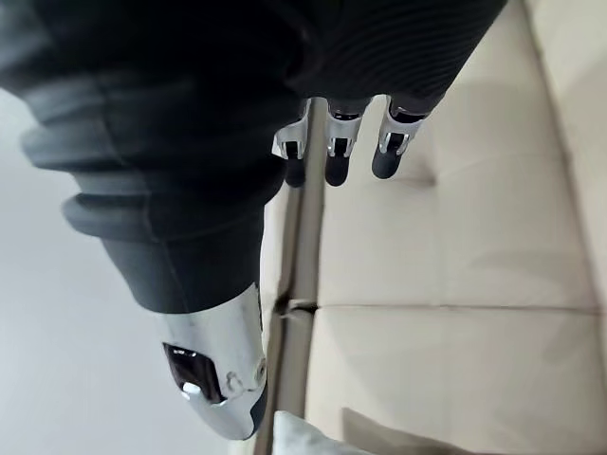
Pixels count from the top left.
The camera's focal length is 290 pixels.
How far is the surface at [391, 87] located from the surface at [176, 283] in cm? approximately 7 centimetres
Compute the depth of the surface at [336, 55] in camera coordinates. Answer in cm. approximately 6 centimetres
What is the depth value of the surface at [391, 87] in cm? approximately 8 centimetres
